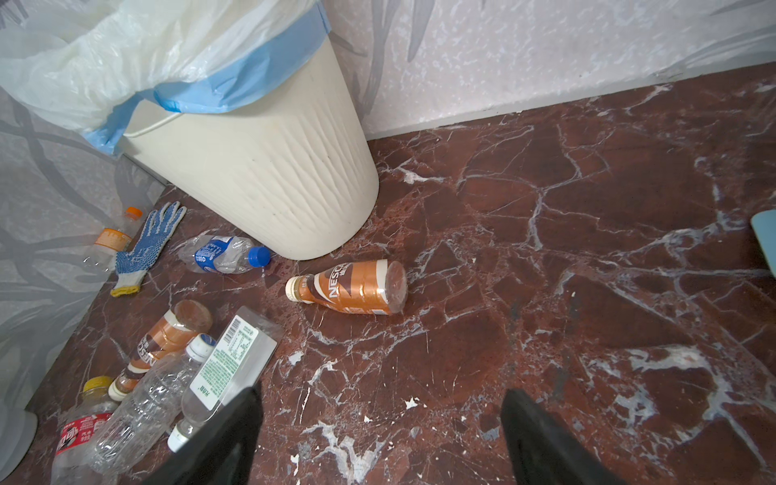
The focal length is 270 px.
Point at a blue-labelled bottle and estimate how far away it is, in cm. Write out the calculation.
Pixel: (214, 254)
Endpoints: (223, 272), (225, 236)
Apparent span = √((225 − 223)² + (272 − 236)²) = 36 px
Physical span ≈ 6.1 cm
Depth = focal length × physical span / apparent span = 270 × 6.1 / 36 = 45.8 cm
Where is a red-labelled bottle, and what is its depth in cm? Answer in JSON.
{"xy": [79, 432], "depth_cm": 34.1}
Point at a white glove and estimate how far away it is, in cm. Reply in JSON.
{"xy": [146, 243], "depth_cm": 60.1}
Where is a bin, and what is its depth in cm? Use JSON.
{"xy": [272, 176], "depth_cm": 28.1}
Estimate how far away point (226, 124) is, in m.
0.23
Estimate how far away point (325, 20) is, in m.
0.28
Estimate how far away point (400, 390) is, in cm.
29.0
